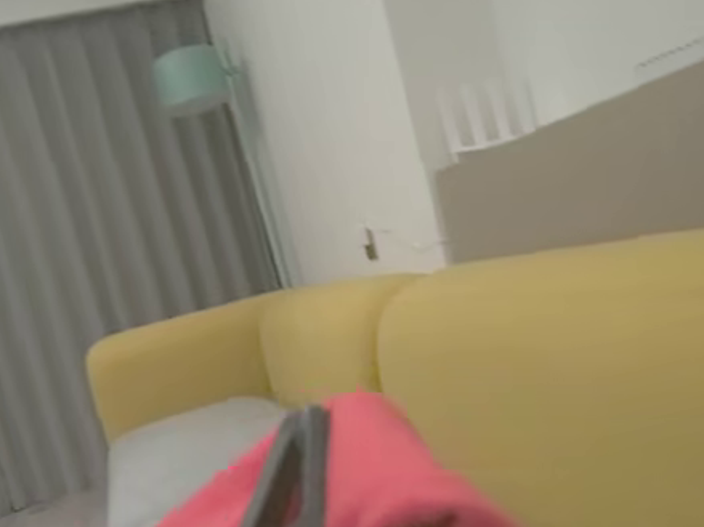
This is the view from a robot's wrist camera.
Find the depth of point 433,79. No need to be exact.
197 centimeters.
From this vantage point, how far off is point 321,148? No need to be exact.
266 centimeters.
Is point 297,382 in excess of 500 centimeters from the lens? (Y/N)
N.
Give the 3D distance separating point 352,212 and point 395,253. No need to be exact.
32 centimeters.
